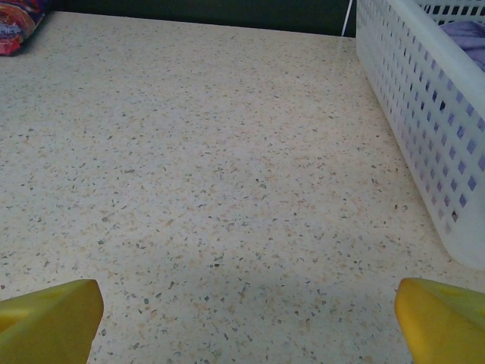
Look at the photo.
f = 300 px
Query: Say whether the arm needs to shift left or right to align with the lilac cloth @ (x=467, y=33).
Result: Right.
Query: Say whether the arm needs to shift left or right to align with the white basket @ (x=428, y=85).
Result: Right.
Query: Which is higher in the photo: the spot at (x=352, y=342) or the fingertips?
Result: The fingertips.
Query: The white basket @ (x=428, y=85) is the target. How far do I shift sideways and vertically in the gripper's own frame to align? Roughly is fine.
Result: 11 centimetres right and 5 centimetres up.
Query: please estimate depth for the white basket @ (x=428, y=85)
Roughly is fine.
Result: 18 centimetres.
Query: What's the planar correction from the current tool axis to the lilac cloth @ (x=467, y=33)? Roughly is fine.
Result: 23 centimetres right and 8 centimetres up.
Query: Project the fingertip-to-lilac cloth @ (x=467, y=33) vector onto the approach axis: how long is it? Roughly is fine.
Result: 27 centimetres.
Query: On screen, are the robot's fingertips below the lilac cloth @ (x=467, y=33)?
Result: Yes.
